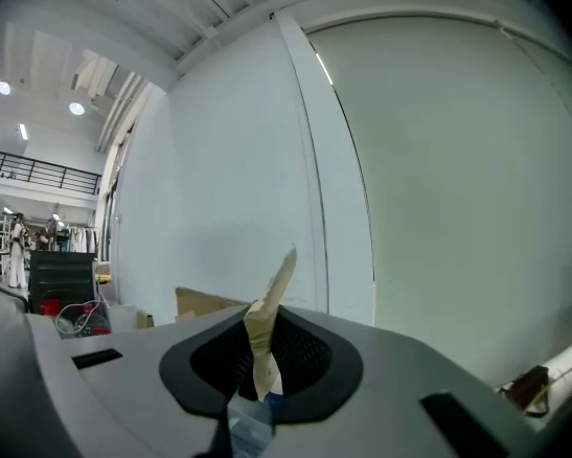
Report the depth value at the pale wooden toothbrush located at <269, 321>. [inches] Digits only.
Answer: 2.8
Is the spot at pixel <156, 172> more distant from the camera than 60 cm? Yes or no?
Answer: yes
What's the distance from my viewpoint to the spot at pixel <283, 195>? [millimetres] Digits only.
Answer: 404
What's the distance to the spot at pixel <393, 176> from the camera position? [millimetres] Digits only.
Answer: 351
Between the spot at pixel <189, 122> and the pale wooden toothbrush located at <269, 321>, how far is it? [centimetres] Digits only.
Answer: 98.8
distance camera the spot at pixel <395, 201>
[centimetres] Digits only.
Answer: 34.7
